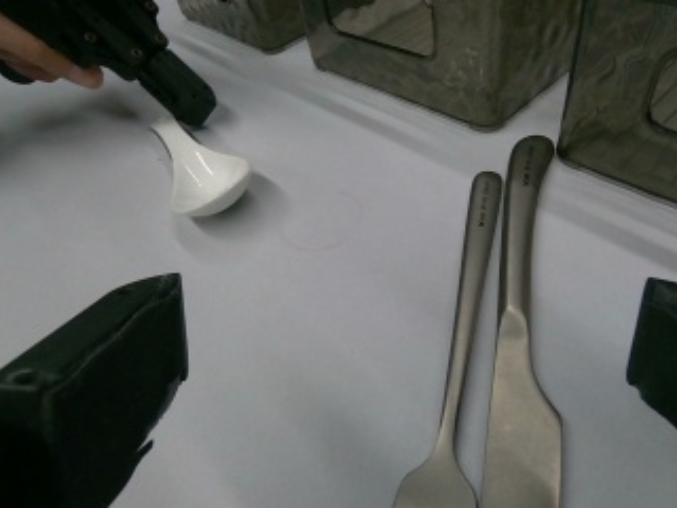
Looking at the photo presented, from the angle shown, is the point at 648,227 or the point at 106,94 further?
the point at 106,94

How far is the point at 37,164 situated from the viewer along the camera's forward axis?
306 millimetres

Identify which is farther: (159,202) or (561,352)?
(159,202)

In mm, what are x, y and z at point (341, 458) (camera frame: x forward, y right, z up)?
(142, 1, -63)

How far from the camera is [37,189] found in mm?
285

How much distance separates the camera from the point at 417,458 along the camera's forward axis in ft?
0.450

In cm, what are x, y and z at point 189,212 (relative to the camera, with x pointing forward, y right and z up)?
(22.3, -7.1, 2.0)

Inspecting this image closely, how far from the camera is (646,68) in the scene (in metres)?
0.157

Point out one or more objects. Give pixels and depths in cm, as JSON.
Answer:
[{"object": "steel fork", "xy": [462, 350], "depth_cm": 15.6}, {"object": "metal fork", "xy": [470, 318], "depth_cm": 16.3}]

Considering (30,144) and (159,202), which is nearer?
(159,202)

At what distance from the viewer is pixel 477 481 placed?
5.10 inches

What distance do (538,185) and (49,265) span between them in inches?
9.29

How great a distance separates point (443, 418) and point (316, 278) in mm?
77

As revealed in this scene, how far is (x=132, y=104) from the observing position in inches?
13.23

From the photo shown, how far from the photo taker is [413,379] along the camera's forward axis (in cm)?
15.4

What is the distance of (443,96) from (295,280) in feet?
0.416

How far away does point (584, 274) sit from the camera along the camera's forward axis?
167 millimetres

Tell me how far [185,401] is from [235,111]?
0.196 metres
